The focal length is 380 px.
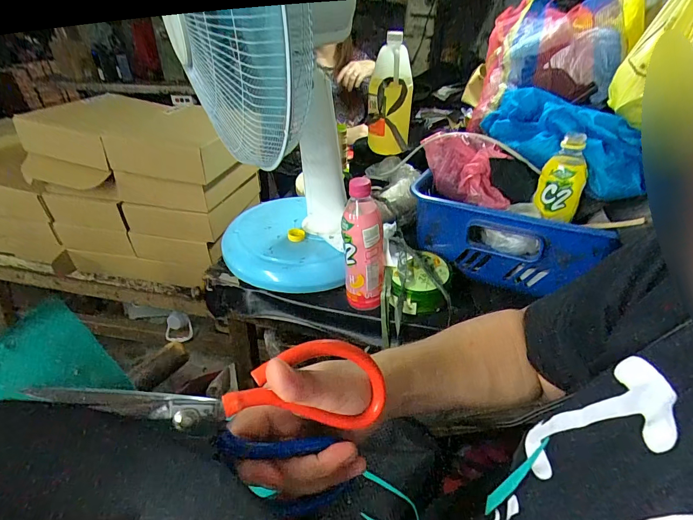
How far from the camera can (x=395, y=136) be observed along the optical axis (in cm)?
83.6

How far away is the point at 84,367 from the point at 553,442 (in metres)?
0.255

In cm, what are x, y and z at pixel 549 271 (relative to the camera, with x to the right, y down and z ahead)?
(29.1, 1.6, 54.3)

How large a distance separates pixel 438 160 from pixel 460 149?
0.056 m

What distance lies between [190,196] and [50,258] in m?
0.560

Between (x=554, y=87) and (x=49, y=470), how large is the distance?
849mm

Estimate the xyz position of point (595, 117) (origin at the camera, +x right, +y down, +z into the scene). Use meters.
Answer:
(0.383, -0.219, 0.582)

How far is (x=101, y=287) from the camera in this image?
3.395 ft

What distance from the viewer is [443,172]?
2.089 feet

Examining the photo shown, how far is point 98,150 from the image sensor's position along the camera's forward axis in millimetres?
769

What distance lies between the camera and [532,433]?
0.236 metres

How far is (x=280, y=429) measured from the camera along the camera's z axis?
0.782ft

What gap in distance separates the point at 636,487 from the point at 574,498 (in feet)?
0.109

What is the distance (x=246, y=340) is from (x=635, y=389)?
0.661 metres

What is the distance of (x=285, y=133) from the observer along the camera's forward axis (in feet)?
1.455

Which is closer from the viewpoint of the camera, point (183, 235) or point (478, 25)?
point (183, 235)

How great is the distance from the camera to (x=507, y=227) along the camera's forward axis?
53.0 centimetres

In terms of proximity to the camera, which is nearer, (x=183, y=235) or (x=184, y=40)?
(x=184, y=40)

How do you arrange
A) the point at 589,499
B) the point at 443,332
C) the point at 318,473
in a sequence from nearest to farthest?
the point at 589,499
the point at 318,473
the point at 443,332

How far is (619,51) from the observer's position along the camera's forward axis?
0.697 meters

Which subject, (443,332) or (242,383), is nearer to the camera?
(443,332)

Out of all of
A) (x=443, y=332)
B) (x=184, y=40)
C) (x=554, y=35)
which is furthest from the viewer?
(x=554, y=35)

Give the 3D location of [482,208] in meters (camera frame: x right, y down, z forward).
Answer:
(0.199, -0.075, 0.551)
